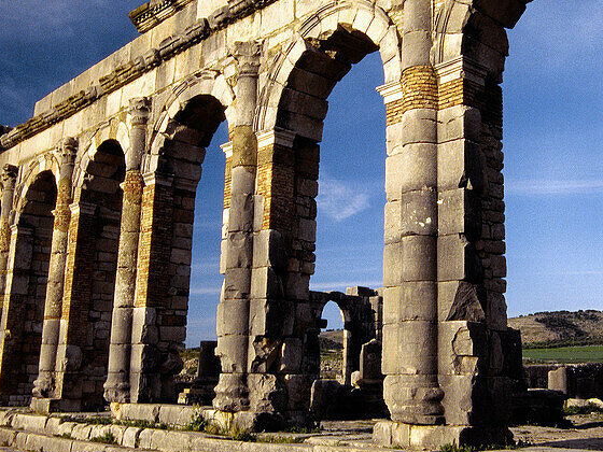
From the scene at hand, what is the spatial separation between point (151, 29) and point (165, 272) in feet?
15.7

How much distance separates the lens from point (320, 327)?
1866 centimetres

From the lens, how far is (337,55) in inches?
409

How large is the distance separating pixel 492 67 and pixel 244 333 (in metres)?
4.69

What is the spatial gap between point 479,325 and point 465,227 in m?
0.98

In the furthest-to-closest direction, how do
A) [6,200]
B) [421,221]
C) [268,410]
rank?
[6,200] > [268,410] > [421,221]

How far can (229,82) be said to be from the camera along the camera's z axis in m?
11.6

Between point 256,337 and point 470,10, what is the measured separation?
4.91m

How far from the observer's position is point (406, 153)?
8.00 meters

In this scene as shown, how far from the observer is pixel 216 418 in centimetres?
984

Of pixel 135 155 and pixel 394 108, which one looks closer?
pixel 394 108

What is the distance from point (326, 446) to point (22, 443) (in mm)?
6611

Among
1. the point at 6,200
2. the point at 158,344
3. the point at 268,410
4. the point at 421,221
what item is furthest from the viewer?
the point at 6,200

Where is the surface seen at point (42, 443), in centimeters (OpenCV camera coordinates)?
(-370, 312, 1143)

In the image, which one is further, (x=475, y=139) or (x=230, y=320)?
(x=230, y=320)

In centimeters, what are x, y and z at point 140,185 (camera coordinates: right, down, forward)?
(-274, -71, 1312)

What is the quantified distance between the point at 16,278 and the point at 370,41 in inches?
416

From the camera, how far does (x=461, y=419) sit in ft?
23.2

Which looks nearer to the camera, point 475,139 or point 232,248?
point 475,139

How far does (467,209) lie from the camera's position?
24.6ft

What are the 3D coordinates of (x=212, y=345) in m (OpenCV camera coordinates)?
(-2.42, 3.29, 21.26)

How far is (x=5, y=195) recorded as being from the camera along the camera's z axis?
1791cm

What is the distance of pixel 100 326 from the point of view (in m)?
14.7
